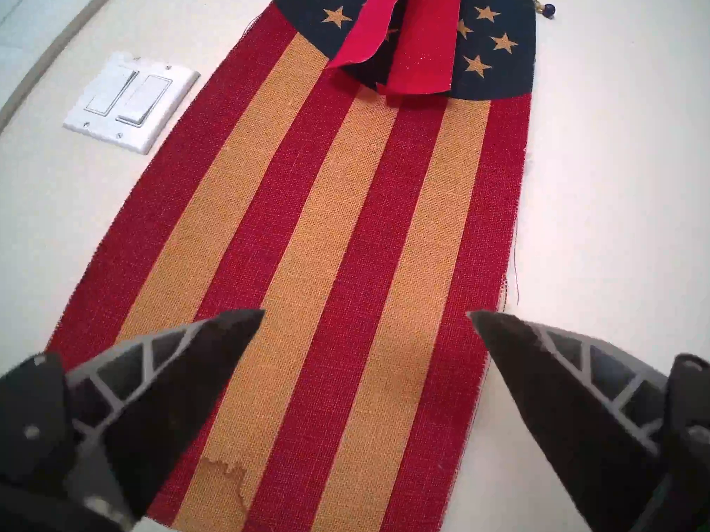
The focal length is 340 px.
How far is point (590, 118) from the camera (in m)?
0.41
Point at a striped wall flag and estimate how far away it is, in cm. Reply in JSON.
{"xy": [300, 196], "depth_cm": 31.2}
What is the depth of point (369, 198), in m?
0.32
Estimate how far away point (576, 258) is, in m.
0.34
